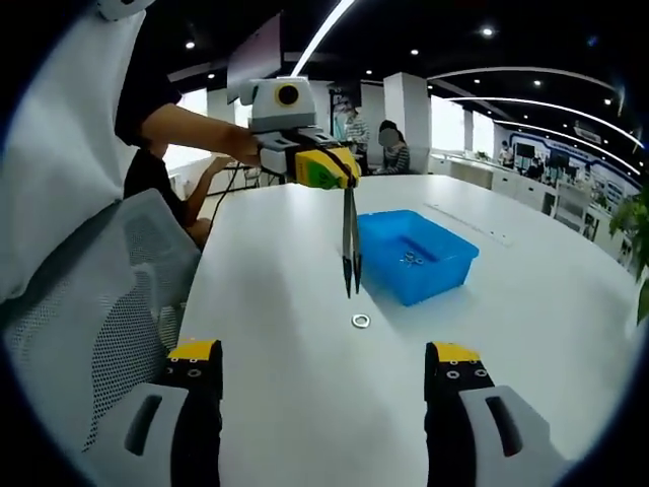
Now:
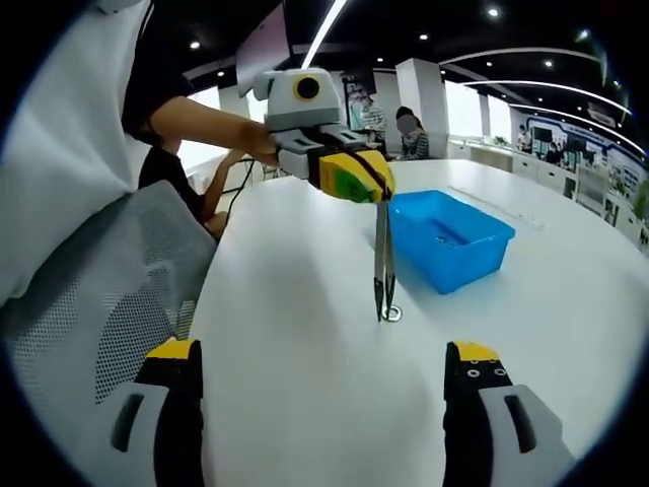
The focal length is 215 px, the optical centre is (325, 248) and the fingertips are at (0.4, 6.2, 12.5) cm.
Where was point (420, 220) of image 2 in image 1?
[391, 237]
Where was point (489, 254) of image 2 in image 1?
[453, 271]
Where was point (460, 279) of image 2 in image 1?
[425, 292]
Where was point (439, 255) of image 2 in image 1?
[406, 270]
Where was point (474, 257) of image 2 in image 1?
[439, 273]
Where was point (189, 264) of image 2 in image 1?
[173, 270]
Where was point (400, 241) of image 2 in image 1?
[369, 256]
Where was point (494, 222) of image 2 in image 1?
[459, 242]
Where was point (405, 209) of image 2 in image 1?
[377, 227]
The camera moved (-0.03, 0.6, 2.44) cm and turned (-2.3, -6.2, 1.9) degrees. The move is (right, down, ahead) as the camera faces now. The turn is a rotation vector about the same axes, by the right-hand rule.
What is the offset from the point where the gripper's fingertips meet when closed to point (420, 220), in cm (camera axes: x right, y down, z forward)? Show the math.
Same point in image 1: (391, 237)
Lens distortion: small
With the camera's turn undone = (391, 237) rotated by (2.3, 6.2, -1.9) degrees = (417, 225)
Disparity in y = 225 - 220 = 5 px, too small to triangulate
Estimated depth ~ 32.2 cm
Right of the camera ~ 15.3 cm
Down from the camera ~ -4.4 cm
From the fingertips = (right, down, depth) - fingertips = (15.3, -4.4, 32.2) - (0.4, 6.2, 12.5) = (14.9, -10.6, 19.7) cm
Is that point where the fingertips would close? no
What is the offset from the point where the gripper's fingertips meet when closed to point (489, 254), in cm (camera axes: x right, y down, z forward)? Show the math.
Same point in image 1: (453, 271)
Lens distortion: too large to triangulate
Estimated depth ~ 17.2 cm
Right of the camera ~ 16.6 cm
Down from the camera ~ 0.6 cm
From the fingertips = (right, down, depth) - fingertips = (16.6, 0.6, 17.2) - (0.4, 6.2, 12.5) = (16.2, -5.6, 4.7) cm
Is that point where the fingertips would close? no
